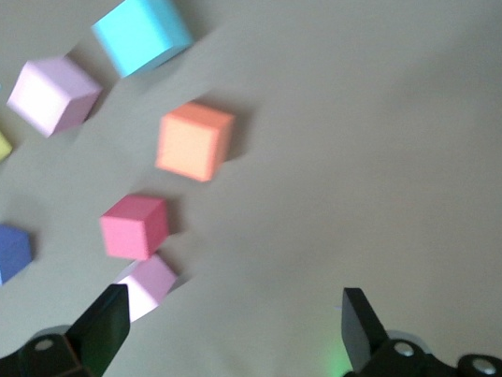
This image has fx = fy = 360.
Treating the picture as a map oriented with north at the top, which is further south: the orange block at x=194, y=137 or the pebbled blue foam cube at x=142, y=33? The orange block
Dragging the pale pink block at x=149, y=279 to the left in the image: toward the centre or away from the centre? Away from the centre
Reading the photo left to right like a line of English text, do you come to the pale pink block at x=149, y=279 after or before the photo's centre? Before
